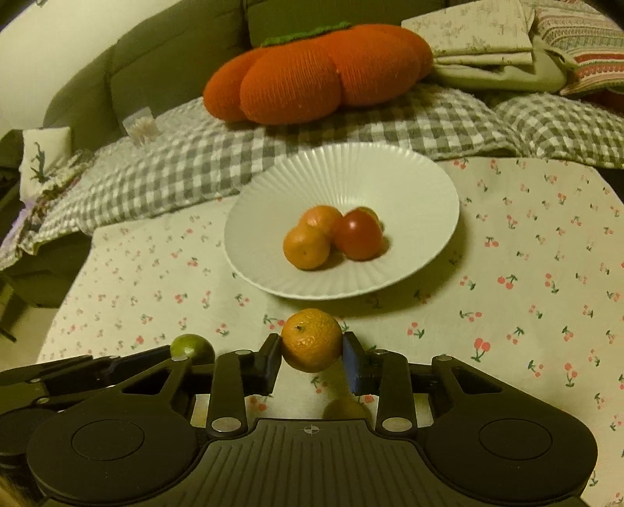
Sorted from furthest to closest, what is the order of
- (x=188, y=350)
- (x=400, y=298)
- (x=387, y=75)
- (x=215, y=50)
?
(x=215, y=50) → (x=387, y=75) → (x=400, y=298) → (x=188, y=350)

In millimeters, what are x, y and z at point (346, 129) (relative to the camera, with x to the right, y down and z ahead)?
(42, -176, 335)

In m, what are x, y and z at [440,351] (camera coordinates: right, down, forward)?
(0.086, 0.055, 0.178)

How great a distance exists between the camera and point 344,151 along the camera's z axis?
31.0cm

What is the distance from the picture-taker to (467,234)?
24.0cm

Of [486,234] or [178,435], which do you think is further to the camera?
[486,234]

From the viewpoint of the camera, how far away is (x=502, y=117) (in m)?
0.361

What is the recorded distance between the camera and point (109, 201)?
409mm

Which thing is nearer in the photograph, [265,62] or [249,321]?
[249,321]

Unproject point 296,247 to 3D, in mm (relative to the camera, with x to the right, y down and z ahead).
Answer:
(-12, -17, 219)

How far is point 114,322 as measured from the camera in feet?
0.909

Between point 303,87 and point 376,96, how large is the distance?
0.089m

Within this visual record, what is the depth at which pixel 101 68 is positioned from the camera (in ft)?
2.291

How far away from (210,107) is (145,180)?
154 millimetres

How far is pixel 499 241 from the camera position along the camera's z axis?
22.3 centimetres

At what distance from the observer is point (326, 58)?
27.8cm

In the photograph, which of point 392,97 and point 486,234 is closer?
point 486,234

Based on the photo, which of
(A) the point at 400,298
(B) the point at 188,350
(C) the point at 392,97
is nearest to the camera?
(B) the point at 188,350

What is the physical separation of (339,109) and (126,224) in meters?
0.374

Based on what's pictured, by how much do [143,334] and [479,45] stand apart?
641 mm

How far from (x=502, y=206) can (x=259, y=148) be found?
0.978 ft

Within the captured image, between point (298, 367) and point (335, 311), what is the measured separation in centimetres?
9.7

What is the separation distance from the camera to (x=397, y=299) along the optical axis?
0.705 feet
